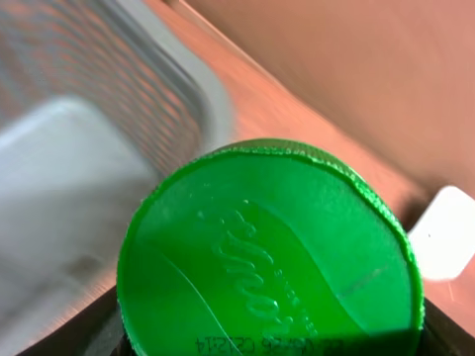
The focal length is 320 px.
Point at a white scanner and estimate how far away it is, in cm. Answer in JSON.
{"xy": [447, 232], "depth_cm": 51.5}
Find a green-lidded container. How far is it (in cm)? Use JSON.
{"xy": [267, 258], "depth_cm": 6.4}
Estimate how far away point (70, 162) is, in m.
0.454
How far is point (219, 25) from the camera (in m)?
0.622
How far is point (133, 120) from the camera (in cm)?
40.7
